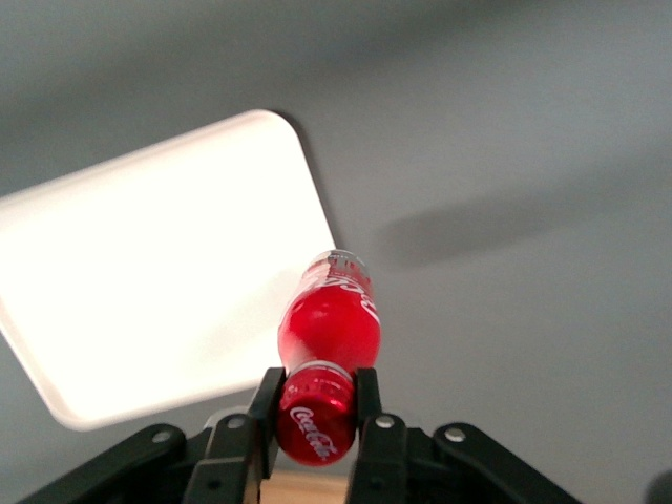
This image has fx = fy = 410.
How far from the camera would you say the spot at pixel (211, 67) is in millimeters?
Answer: 354 mm
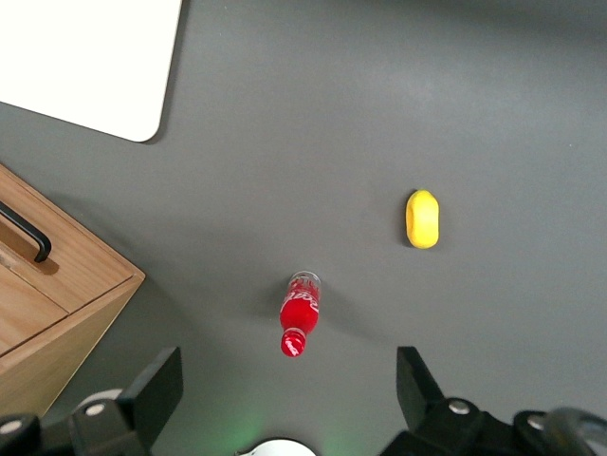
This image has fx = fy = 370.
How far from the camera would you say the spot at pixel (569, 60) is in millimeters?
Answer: 503 mm
